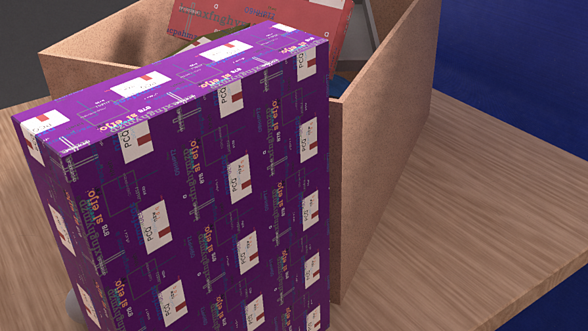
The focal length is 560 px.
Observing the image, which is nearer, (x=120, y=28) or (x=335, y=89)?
(x=120, y=28)

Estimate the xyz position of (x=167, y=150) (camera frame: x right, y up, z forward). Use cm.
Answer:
(-6.9, 0.8, 30.5)

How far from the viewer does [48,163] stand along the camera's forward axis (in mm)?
281

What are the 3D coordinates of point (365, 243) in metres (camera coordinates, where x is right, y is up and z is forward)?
(0.076, -0.083, 0.600)

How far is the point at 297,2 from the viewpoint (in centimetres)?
58.4

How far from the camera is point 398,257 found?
1.960ft

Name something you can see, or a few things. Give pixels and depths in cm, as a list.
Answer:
- box (194, 187): 33.0 cm

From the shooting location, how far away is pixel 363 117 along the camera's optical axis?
1.596 ft

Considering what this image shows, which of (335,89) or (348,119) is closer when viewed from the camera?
(348,119)

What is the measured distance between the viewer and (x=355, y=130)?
471 mm

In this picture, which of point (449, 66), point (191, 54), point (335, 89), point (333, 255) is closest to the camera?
point (191, 54)

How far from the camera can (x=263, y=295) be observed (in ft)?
1.394

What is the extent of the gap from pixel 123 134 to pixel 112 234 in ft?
0.185

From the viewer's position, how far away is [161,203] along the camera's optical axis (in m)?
0.316

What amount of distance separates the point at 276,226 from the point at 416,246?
256mm

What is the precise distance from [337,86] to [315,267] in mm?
279

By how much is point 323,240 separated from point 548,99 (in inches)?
22.86

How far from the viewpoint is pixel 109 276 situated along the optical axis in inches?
12.19
